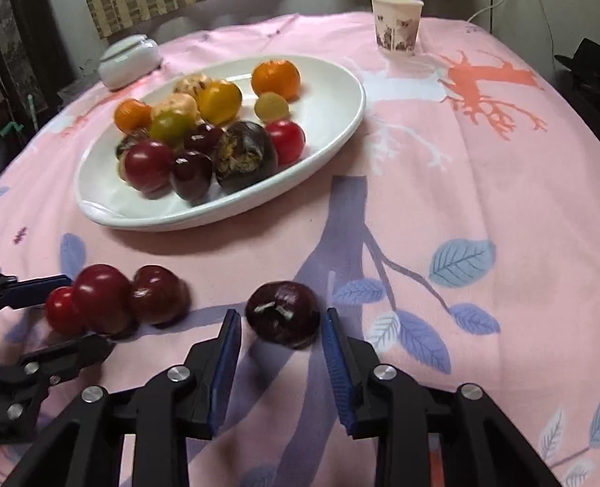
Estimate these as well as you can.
How far does the camera sit from the spot at [393, 311] in cm? Roughly is fine.
Answer:
13
Which one is closer to the lens, the spot at [42, 306] or the spot at [177, 374], in this image?
Answer:
spot at [177, 374]
camera to the spot at [184, 344] distance pls
Give it in cm. Roughly is fine.
Answer:
13
Depth to the spot at [248, 181], please. Give it in cm. Roughly is fine.
Answer:
16
How much more distant from the viewpoint is the spot at [376, 157] than the spot at [482, 247] in cm? Roughly is fine.
Answer:
5
Any idea how far the spot at [482, 247] is from the spot at [393, 311] in cm? Roughly is fine.
Answer:
6
